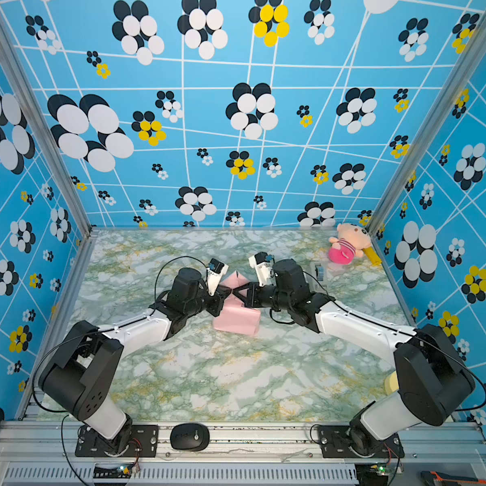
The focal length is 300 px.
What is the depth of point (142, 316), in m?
0.61
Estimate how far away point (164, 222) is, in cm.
125.4
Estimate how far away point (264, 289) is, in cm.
76.8
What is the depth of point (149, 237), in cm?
120.7
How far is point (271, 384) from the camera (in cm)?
84.6
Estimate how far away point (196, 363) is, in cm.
88.3
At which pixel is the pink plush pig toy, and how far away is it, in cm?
(351, 241), 109.5 cm
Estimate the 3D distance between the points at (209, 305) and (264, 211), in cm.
57.1
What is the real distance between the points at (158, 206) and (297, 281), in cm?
70.9
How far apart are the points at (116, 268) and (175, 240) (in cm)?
24.9
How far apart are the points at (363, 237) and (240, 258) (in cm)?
45.8
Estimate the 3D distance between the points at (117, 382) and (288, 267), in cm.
58.0
